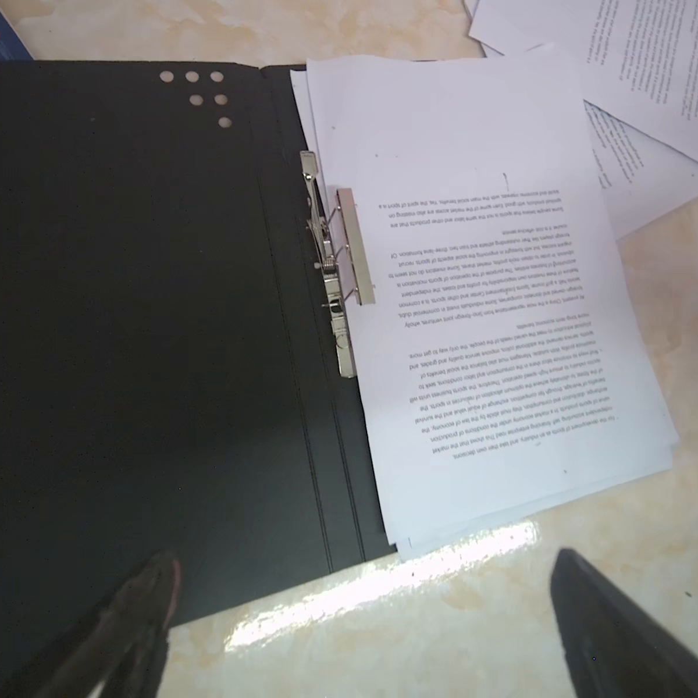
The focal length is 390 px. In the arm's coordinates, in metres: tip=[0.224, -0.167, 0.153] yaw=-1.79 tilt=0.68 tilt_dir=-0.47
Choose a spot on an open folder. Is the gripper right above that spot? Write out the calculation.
Open folder: at (59, 303)
Spot straight below the gripper: (309, 488)
Gap right in the picture ≈ -0.138 m
Gap up in the picture ≈ 0.095 m
Picture right, in the arm's axes = (cos(yaw), sin(yaw)) = (cos(-1.79), sin(-1.79)) = (-0.217, -0.976)
Picture up, in the arm's axes = (-sin(yaw), cos(yaw)) = (0.976, -0.217)
Move = gap right · picture right + gap up · picture up = -0.138 · (-0.217, -0.976) + 0.095 · (0.976, -0.217) = (0.123, 0.114) m
Goal = tip + move = (0.224, -0.167) + (0.123, 0.114) = (0.347, -0.053) m
Distance to move = √(0.123² + 0.114²) = 0.168 m
Lined up (within 0.02 m)? 0.168 ≥ 0.02, so no
